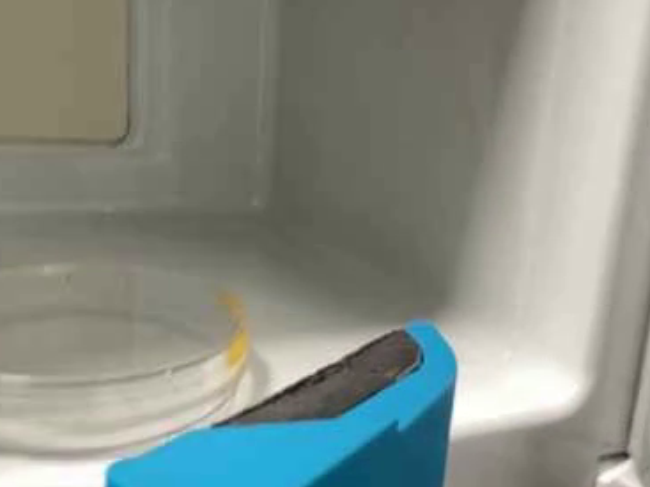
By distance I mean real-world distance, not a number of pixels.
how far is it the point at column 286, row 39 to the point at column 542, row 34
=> 209 mm
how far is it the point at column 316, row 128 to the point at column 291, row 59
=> 47 mm
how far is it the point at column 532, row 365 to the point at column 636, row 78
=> 89 mm
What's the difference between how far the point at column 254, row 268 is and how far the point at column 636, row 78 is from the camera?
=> 145 mm
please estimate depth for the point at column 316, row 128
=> 403 mm
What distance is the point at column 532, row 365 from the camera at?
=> 244 mm
